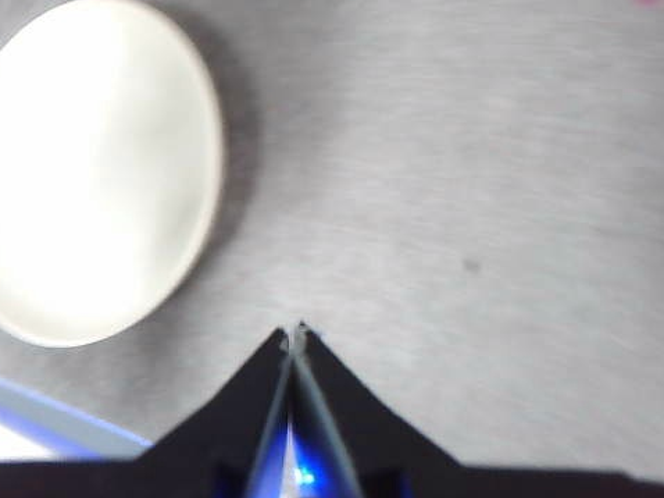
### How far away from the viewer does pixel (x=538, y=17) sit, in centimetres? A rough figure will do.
~28 cm

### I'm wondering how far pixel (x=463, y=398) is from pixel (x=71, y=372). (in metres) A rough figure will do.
~0.23 m

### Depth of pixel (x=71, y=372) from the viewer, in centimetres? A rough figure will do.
~37 cm

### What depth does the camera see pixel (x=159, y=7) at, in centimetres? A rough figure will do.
~37 cm

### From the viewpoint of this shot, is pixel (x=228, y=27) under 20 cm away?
nope

